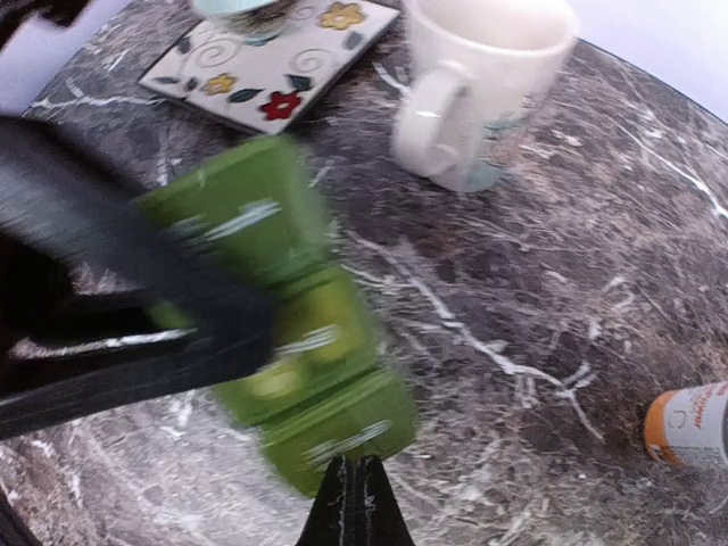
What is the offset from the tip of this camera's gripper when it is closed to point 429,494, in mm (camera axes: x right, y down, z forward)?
(46, 83, 116)

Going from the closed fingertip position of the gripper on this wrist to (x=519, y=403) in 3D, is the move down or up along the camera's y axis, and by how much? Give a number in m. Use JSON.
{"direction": "down", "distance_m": 0.030}

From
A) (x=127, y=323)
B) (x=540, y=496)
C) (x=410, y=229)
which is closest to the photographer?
(x=127, y=323)

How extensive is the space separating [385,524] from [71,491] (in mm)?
302

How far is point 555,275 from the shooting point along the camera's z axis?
249 mm

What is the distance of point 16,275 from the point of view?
0.266ft

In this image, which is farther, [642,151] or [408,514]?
[642,151]

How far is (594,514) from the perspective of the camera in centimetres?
19.0

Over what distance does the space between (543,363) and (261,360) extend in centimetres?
21.4

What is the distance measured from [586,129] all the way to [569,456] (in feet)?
0.89

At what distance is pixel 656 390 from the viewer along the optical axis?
0.21 metres

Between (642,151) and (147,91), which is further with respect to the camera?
(147,91)

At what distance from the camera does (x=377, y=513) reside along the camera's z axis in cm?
6.9

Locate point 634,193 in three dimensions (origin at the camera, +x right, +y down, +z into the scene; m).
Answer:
(0.236, -0.067, 0.266)

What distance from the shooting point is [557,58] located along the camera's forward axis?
15.1cm

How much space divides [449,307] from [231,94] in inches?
10.36

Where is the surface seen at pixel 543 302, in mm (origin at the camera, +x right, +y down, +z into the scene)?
(129, 19, 244)

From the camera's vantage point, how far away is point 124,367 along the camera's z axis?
0.210 ft

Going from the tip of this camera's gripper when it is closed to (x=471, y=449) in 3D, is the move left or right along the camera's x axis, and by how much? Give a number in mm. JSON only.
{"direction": "right", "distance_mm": 72}

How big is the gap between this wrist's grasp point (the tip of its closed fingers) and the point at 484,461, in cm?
15.8

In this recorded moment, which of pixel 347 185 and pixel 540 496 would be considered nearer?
pixel 540 496

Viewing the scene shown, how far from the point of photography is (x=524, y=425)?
21.8 cm

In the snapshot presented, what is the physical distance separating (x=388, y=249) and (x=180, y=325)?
0.665 feet

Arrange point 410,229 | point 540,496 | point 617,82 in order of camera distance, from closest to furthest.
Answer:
point 540,496
point 410,229
point 617,82

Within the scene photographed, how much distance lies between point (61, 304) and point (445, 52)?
0.599 feet

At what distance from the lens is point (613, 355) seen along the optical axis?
0.742 feet

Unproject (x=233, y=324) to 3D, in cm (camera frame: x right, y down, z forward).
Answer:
(-2.3, 1.0, 7.1)
